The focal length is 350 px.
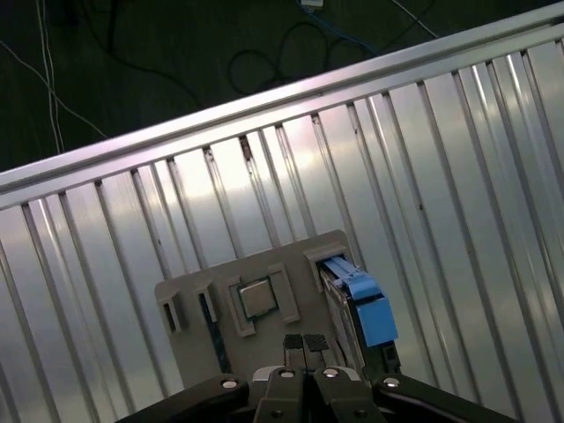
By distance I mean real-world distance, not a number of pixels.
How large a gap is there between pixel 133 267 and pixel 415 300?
30.4 centimetres

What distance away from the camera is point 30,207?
36.6 centimetres

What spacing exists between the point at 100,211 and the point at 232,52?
99.5cm

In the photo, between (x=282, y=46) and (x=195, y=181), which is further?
(x=282, y=46)

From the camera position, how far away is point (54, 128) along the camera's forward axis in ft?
3.89

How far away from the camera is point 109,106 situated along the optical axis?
1.19 metres

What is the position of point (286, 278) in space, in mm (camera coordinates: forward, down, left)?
(355, 64, -7)

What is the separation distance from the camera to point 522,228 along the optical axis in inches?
14.91

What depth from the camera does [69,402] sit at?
0.37 metres

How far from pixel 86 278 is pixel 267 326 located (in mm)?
199

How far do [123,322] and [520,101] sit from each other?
0.49 meters

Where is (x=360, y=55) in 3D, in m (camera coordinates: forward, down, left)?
(1.206, -0.554, -0.281)

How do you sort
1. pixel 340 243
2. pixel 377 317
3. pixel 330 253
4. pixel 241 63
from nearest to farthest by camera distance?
pixel 377 317
pixel 330 253
pixel 340 243
pixel 241 63

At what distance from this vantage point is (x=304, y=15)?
120.0 cm

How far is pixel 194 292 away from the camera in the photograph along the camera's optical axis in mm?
341

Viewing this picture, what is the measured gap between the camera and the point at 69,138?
1.19 metres

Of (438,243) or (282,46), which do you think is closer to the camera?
(438,243)

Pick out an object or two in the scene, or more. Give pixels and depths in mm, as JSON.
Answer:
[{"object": "processor chip", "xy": [259, 297], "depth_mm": 355}]
